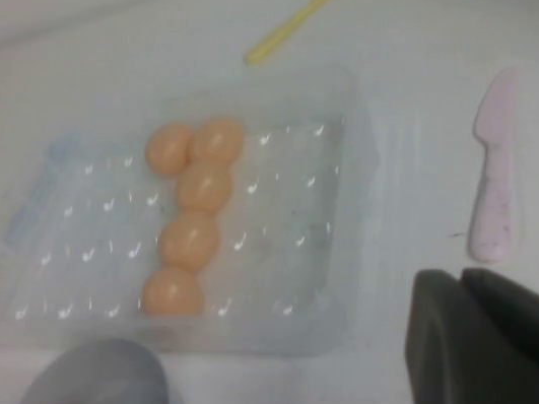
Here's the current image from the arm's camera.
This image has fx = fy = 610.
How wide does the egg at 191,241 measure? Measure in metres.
about 0.043 m

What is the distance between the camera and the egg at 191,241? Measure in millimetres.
about 450 mm

